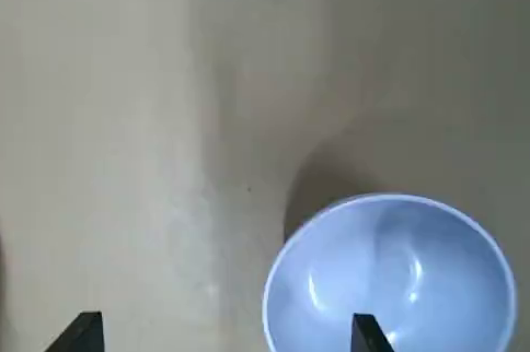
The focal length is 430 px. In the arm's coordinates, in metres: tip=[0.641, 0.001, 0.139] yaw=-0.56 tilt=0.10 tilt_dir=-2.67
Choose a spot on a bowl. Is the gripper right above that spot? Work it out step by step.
Bowl: pixel (405, 259)
Going straight down, the gripper lands at: (253, 217)
Error right in the image ~ 0.097 m
Error up in the image ~ -0.022 m
Image right, in the arm's axes = (cos(yaw), sin(yaw)) = (cos(-0.56), sin(-0.56)) = (0.847, -0.531)
Image up, in the arm's axes = (-sin(yaw), cos(yaw)) = (0.531, 0.847)
Move = error right * image right + error up * image up = 0.097 * (0.847, -0.531) + (-0.022) * (0.531, 0.847) = (0.070, -0.070) m
Target = tip + move = (0.641, 0.001) + (0.070, -0.070) = (0.711, -0.069) m
Distance to move = sqrt(0.070**2 + (-0.070)**2) = 0.099 m
Lined up (within 0.02 m)? 0.099 >= 0.02, so no
